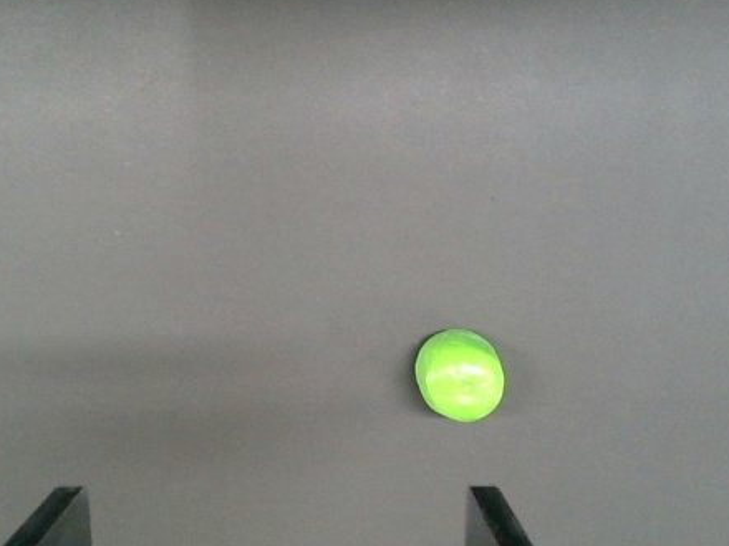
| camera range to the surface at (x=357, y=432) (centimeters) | 61.5 |
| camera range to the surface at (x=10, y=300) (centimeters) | 57.6 |
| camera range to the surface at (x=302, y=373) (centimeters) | 60.3 |
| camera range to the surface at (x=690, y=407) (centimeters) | 62.9 |
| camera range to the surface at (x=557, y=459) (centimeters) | 63.0 |
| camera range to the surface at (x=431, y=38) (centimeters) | 56.1 |
